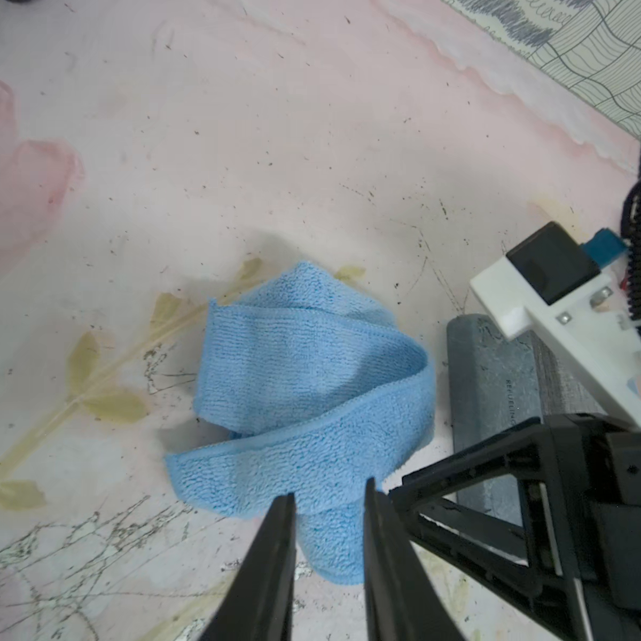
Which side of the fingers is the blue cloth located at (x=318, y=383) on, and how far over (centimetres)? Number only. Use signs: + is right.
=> -0.7
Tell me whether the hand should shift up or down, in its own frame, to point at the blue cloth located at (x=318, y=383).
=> down
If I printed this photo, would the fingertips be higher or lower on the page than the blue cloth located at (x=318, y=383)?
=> lower
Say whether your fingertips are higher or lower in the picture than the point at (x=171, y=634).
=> higher
